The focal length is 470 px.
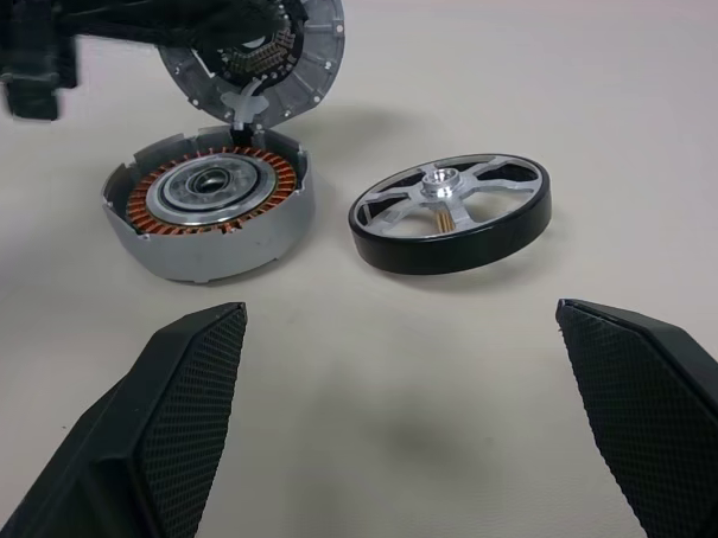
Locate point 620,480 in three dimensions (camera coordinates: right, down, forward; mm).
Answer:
(45, 37, 80)

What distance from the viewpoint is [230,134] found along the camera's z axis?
0.783ft

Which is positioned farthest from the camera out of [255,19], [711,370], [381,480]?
[255,19]

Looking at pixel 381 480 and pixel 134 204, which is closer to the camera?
pixel 381 480

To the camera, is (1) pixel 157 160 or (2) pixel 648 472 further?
(1) pixel 157 160

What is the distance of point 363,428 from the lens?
137 millimetres

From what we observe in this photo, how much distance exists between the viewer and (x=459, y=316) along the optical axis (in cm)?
17.1

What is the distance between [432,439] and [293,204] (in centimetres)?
11.1

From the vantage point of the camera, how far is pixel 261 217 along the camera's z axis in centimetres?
18.6

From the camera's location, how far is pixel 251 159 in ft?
0.744

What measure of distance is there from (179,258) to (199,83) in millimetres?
98

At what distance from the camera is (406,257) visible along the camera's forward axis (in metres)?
0.169

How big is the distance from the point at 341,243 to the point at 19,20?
0.137 m

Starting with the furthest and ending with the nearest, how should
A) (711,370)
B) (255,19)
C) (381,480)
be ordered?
1. (255,19)
2. (381,480)
3. (711,370)

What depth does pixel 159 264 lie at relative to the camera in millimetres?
193

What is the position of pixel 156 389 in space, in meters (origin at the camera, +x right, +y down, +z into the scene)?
(-0.028, 0.017, 0.064)

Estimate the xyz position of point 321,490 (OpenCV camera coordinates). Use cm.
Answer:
(-1.0, 5.8, 12.0)

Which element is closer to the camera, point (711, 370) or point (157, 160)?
point (711, 370)

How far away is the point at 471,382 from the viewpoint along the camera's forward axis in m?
0.146

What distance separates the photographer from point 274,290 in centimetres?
19.2

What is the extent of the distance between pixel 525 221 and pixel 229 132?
6.19 inches

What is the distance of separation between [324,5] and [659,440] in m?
0.211

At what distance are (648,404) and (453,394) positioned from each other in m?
0.075
